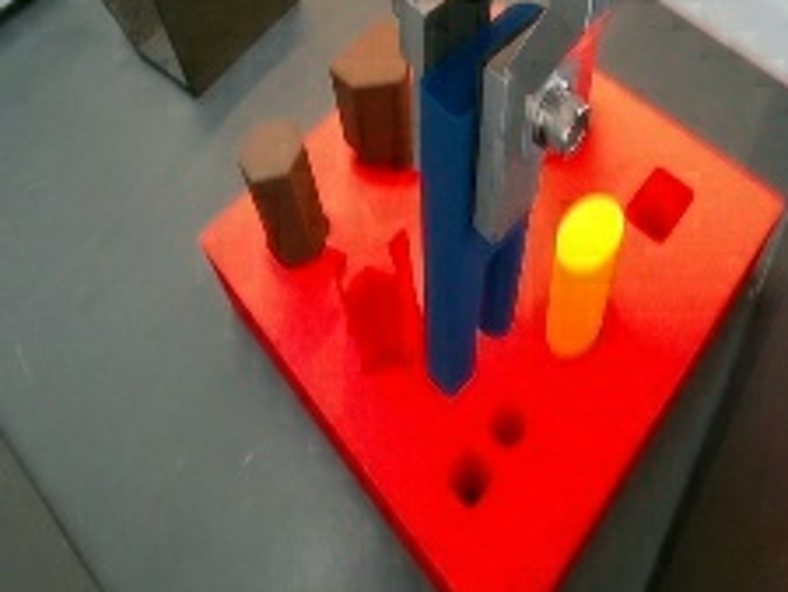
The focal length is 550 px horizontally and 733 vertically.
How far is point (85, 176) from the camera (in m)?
0.410
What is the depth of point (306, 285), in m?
0.289
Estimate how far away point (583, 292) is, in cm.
22.8
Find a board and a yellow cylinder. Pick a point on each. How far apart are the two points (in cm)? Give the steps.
Board: at (579, 520), depth ≈ 22.6 cm
Yellow cylinder: at (583, 274), depth ≈ 22.1 cm
Offset in the image plane ≈ 7.6 cm
Depth offset = 22.6 - 22.1 = 0.5 cm
Distance = sqrt(offset in the image plane^2 + depth offset^2) = sqrt(7.6^2 + 0.5^2) = 7.6 cm
